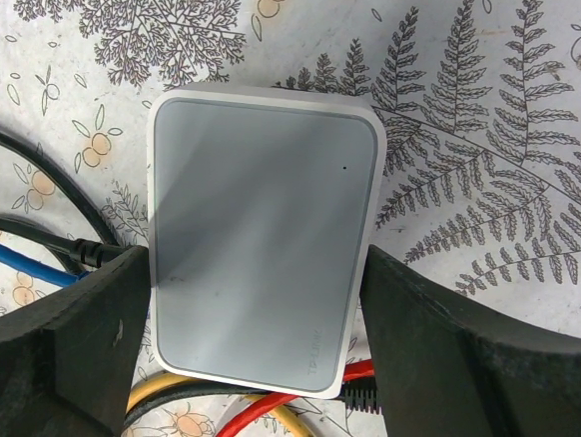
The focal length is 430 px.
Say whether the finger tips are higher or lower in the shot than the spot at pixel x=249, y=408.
higher

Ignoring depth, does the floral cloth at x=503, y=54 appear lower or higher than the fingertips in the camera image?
higher

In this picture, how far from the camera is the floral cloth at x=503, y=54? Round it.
0.14 m

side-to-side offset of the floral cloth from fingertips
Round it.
0.08 m to the right

